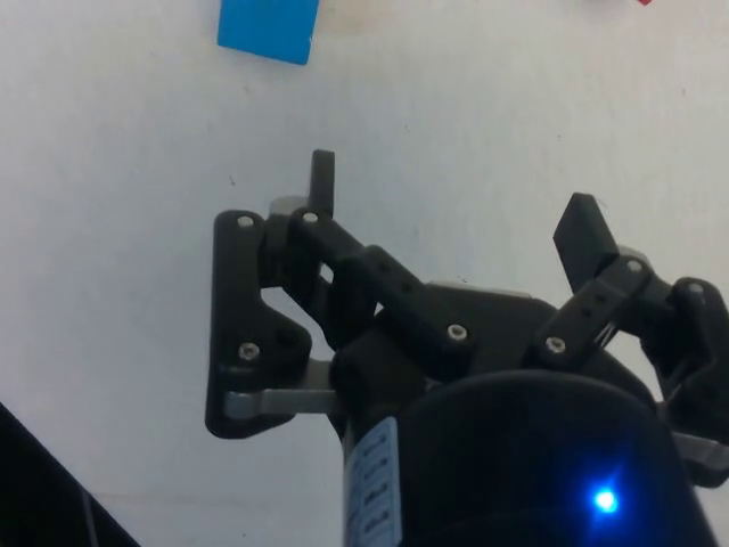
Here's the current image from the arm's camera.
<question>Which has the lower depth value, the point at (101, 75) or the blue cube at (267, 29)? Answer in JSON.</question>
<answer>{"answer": "blue cube at (267, 29)"}</answer>
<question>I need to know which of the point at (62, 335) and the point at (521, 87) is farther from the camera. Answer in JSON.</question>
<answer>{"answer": "point at (62, 335)"}</answer>
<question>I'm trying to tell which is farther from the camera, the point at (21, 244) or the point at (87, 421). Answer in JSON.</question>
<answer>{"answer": "point at (87, 421)"}</answer>
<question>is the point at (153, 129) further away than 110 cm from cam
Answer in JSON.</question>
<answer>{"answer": false}</answer>
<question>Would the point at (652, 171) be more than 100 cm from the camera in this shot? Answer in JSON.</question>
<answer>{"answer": false}</answer>
